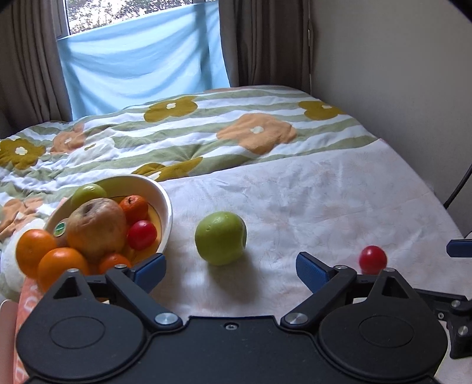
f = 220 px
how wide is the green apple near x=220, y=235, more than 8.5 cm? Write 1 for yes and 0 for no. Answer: 0
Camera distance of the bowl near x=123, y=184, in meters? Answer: Looks like 0.284 m.
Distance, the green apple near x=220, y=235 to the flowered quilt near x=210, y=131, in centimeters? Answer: Close to 68.3 cm.
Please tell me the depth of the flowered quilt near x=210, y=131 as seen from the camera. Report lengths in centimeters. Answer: 80.2 cm from the camera.
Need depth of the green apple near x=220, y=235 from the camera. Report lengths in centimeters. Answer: Roughly 19.7 cm.
